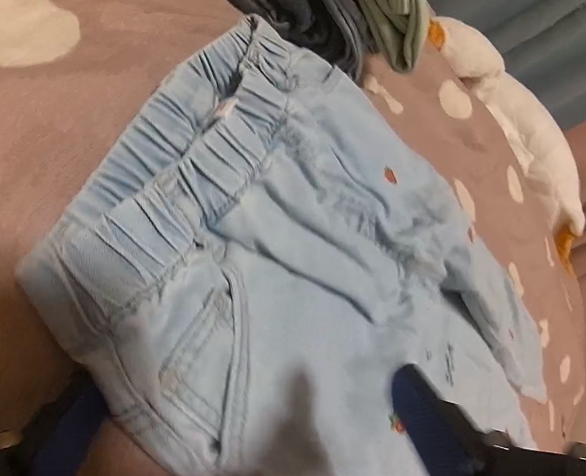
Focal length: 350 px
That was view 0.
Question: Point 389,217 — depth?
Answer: I'd say 227 mm.

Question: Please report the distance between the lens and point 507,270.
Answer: I'd estimate 491 mm.

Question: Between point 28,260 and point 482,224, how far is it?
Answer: Looks like 540 mm.

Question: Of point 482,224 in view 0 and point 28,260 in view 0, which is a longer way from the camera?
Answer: Point 482,224 in view 0 is deeper.

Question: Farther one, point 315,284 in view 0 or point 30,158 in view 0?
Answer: Point 315,284 in view 0, I'd say.

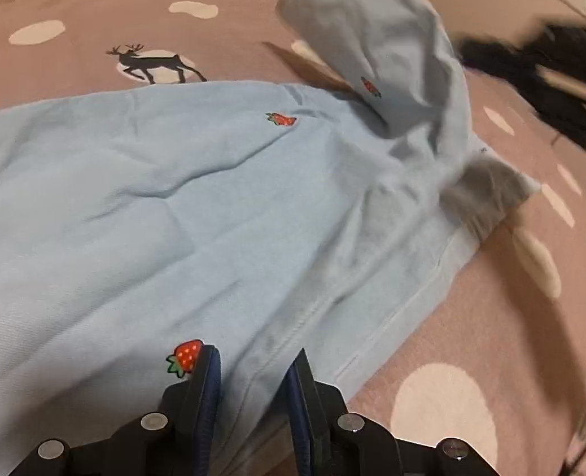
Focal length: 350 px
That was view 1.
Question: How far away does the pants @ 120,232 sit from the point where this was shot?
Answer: Roughly 125 mm.

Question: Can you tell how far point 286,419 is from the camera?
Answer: Roughly 105 mm from the viewpoint.

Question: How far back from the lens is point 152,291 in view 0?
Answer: Point 152,291 in view 0 sits about 103 mm away.

